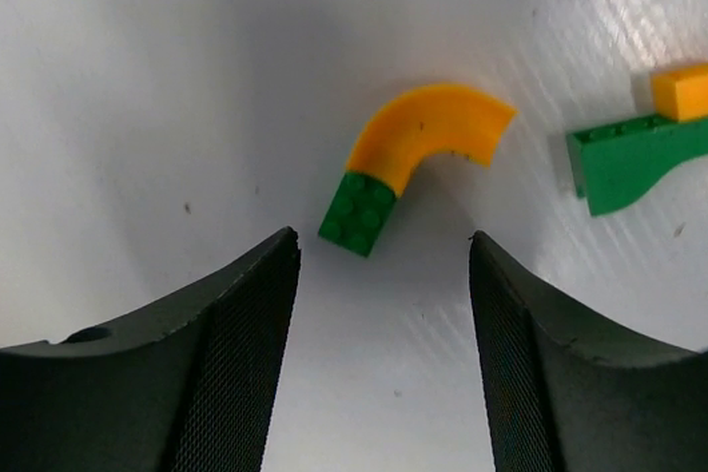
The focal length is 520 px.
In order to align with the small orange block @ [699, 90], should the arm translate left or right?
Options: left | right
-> right
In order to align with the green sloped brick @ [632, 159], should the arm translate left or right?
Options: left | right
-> right
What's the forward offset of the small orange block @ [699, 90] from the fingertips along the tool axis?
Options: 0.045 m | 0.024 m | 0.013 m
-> 0.013 m
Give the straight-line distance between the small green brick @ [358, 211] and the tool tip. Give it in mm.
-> 12 mm
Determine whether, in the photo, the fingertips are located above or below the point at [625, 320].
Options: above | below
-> above
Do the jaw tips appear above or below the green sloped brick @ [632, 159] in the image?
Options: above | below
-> below
